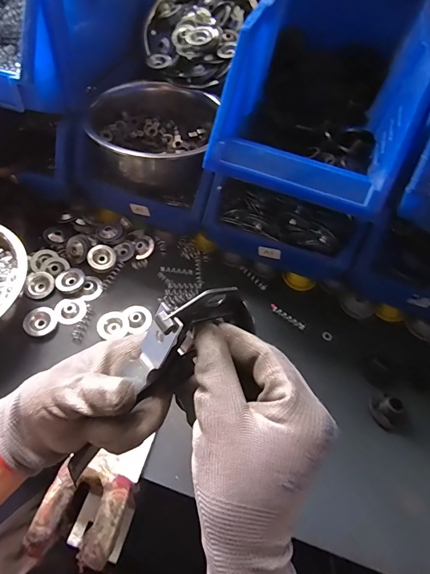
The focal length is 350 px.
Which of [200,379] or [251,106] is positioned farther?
[251,106]

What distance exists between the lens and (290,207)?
0.458 metres

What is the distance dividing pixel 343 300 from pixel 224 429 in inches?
14.68

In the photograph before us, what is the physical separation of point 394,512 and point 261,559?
10.97 inches

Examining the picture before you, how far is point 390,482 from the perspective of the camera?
1.316 ft

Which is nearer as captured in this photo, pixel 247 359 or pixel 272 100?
pixel 247 359

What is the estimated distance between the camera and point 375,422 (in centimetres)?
43.4

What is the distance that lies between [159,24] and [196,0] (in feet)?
0.267

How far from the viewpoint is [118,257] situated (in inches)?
20.62

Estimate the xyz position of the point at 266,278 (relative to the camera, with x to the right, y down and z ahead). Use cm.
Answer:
(7.5, -1.3, 52.8)

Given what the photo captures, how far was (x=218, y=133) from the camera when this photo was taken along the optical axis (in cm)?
37.4

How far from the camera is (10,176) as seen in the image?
49.9cm

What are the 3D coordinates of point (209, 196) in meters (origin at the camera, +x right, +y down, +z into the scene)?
(-0.008, -0.119, 0.457)

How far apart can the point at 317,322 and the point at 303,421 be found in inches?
13.13

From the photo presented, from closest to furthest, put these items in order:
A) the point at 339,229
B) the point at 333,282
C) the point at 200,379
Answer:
the point at 200,379
the point at 339,229
the point at 333,282

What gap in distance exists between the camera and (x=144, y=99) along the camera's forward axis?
53.3 centimetres

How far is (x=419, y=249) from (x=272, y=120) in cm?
26.6

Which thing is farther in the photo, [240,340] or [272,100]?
[272,100]

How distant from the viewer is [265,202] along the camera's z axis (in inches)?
18.44

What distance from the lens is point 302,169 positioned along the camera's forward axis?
1.248 feet

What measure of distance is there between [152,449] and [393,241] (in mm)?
409

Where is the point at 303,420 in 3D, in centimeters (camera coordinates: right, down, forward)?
(4.4, 6.6, 18.5)

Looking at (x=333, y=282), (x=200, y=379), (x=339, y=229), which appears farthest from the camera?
(x=333, y=282)
